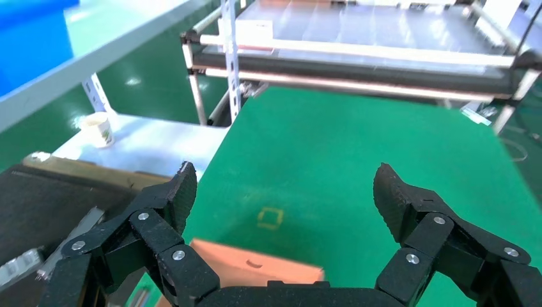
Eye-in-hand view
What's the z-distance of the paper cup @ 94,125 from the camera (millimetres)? It's about 746mm away.
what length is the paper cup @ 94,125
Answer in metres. It measures roughly 0.098m.
